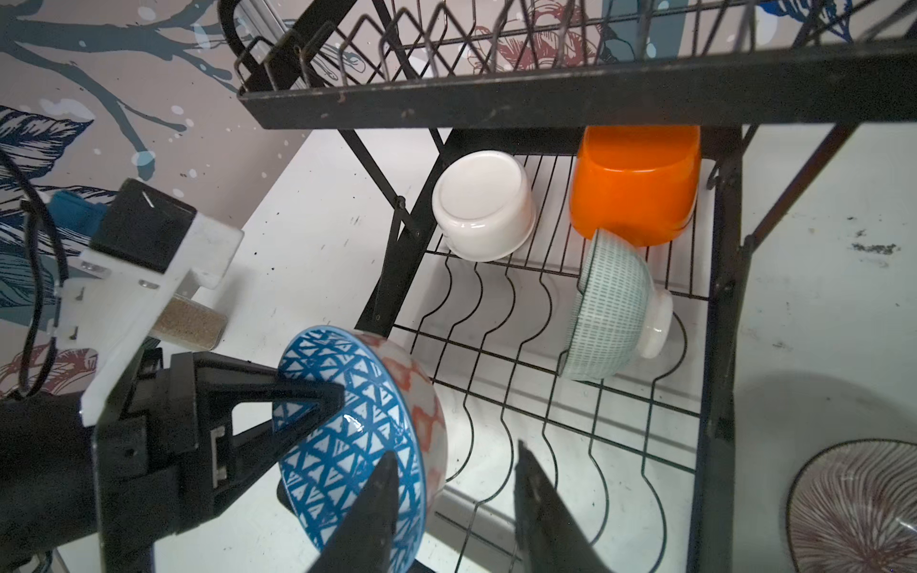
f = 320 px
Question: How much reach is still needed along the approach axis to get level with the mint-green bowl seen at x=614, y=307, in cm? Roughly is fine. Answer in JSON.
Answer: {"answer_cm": 11}

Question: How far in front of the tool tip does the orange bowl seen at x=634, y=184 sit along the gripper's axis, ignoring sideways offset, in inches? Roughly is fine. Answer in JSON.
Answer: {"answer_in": 8}

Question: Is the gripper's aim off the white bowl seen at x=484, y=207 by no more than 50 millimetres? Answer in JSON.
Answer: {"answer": true}

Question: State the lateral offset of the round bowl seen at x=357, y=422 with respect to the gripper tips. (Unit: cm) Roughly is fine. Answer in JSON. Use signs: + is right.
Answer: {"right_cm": -6}

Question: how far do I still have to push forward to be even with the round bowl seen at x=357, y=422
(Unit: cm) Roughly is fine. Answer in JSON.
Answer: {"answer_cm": 9}

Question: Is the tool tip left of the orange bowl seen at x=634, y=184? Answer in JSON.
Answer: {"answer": true}

